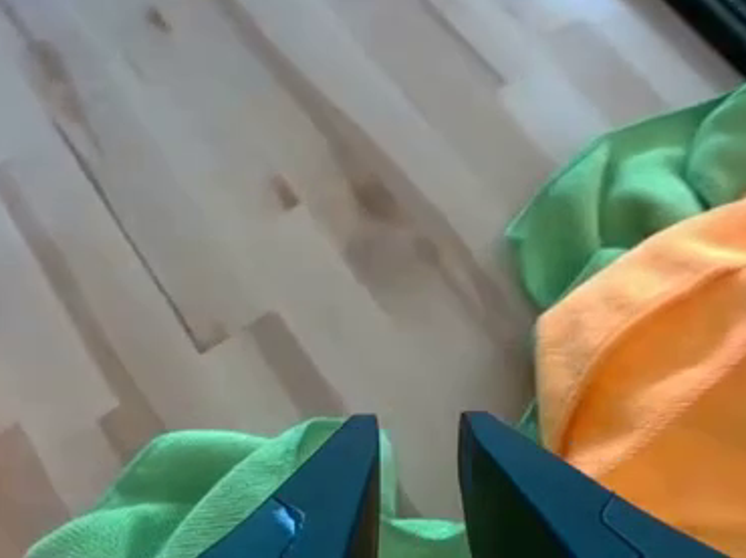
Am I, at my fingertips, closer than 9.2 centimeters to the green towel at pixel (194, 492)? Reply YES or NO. NO
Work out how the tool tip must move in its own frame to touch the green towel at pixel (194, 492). left by 9.0 centimeters; down by 11.2 centimeters; forward by 15.3 centimeters
